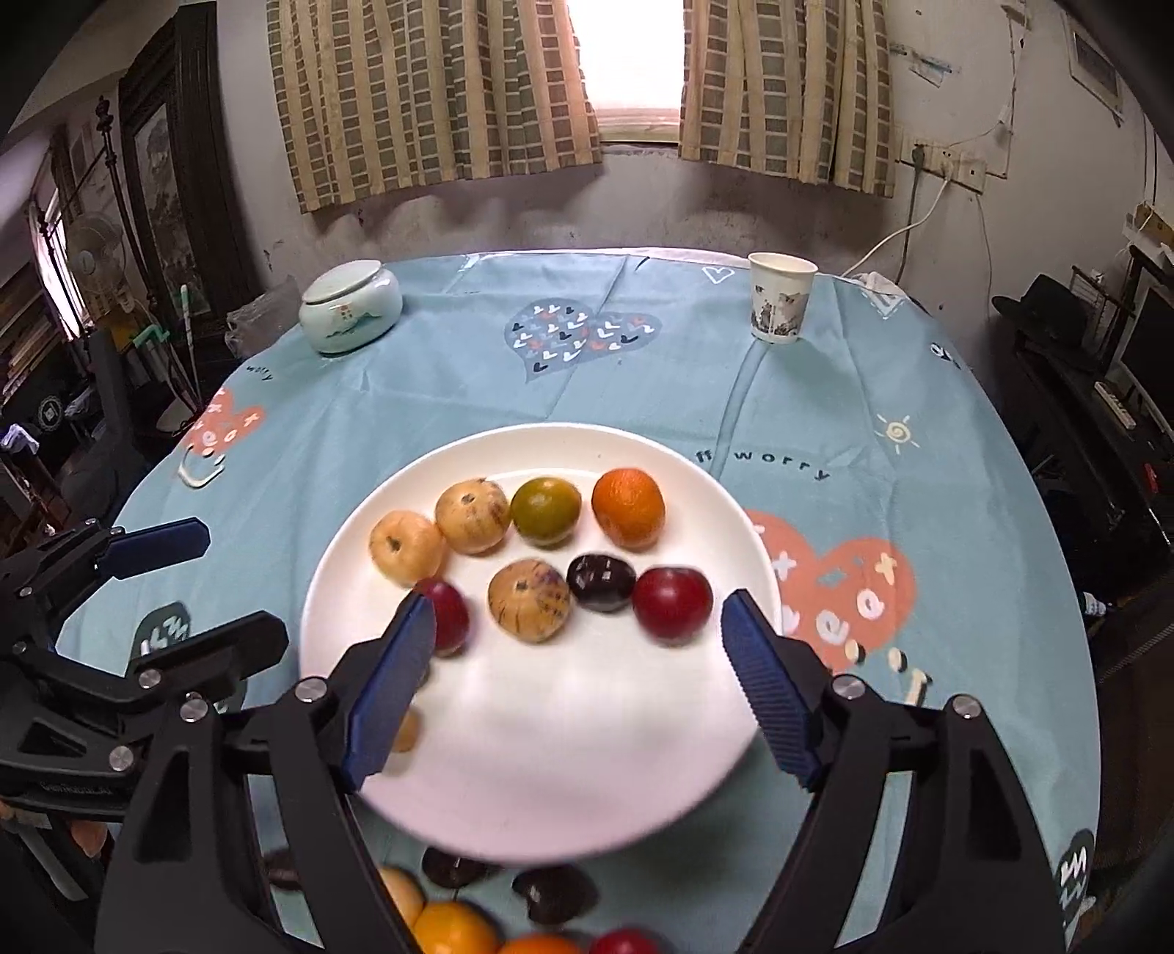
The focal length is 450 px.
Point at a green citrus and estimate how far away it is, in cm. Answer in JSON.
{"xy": [545, 511], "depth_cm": 24.8}
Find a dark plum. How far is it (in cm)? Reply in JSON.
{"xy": [600, 581], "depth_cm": 21.7}
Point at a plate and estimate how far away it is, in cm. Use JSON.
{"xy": [557, 748], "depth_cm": 18.8}
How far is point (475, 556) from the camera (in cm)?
26.7
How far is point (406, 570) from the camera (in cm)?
23.7
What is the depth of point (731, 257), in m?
0.552
